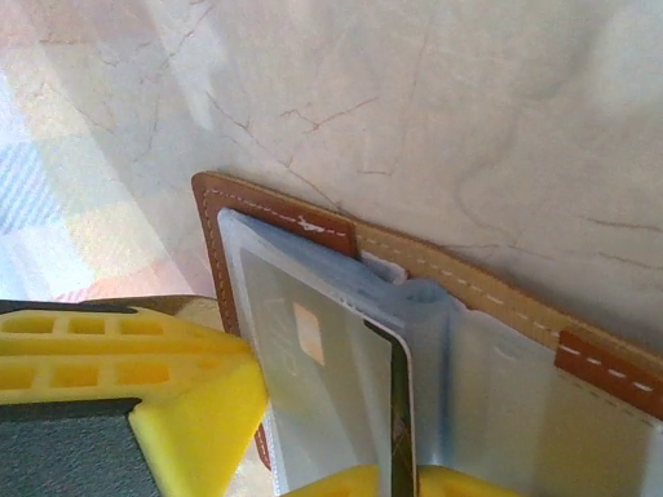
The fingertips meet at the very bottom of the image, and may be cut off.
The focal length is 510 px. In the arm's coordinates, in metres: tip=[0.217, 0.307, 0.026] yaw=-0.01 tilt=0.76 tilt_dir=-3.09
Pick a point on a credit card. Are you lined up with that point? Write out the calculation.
Credit card: at (325, 376)
Spot straight below the gripper: (397, 491)
Error right in the picture ≈ -0.023 m
Error up in the picture ≈ 0.014 m
Picture right, in the arm's axes = (cos(yaw), sin(yaw)) = (cos(-0.01), sin(-0.01)) = (1.000, -0.010)
Picture up, in the arm's axes = (-sin(yaw), cos(yaw)) = (0.010, 1.000)
Move = error right * picture right + error up * picture up = -0.023 * (1.000, -0.010) + 0.014 * (0.010, 1.000) = (-0.023, 0.014) m
Target = tip + move = (0.217, 0.307) + (-0.023, 0.014) = (0.194, 0.321) m
Length of the move = sqrt((-0.023)^2 + 0.014^2) = 0.027 m
Lined up (within 0.02 m)? 0.027 >= 0.02, so no
